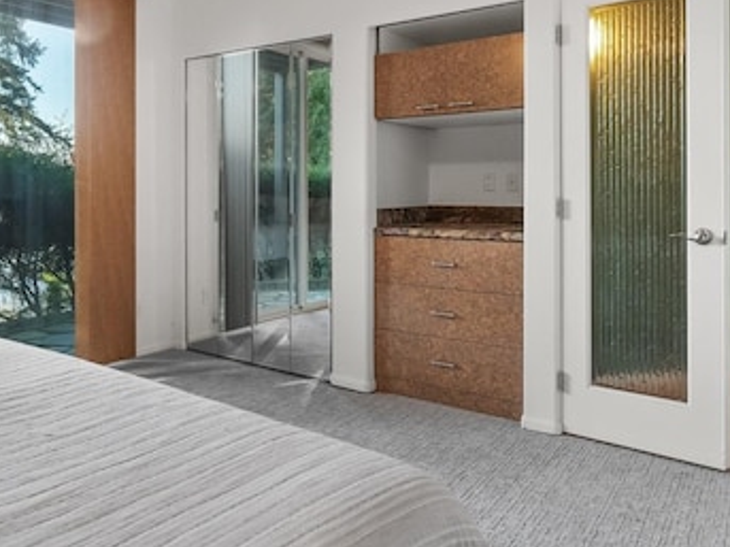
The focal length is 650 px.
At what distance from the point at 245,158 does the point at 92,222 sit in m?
1.08

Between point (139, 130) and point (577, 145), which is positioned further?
point (139, 130)

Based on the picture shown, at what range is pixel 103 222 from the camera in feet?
13.2

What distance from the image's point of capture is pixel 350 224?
3819mm

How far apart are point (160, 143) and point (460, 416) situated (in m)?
2.67

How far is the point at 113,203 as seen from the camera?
4.08m

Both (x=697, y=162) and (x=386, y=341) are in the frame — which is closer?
(x=697, y=162)

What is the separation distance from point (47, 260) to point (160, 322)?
1.01 meters

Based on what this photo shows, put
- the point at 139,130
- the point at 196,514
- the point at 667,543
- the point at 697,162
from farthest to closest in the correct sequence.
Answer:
the point at 139,130, the point at 697,162, the point at 667,543, the point at 196,514

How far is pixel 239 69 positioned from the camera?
4.20 meters

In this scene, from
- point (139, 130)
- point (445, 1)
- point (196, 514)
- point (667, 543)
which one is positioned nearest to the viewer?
point (196, 514)

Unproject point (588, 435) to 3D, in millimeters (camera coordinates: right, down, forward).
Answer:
(989, 716, 3250)

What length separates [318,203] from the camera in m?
4.04

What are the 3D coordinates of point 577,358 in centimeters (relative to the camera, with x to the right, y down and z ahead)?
(96, 37, 325)

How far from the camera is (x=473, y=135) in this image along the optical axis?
4.18m

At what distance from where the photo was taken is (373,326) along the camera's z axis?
12.6ft

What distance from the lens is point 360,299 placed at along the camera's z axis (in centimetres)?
383

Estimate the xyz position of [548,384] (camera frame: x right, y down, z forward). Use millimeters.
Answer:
(835, 502, 3303)

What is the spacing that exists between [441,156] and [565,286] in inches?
55.3

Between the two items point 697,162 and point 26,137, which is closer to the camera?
point 697,162

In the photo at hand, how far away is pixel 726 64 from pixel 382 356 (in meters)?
2.17

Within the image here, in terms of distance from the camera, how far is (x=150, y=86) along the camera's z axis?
4291 millimetres

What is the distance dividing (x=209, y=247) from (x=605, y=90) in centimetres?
268
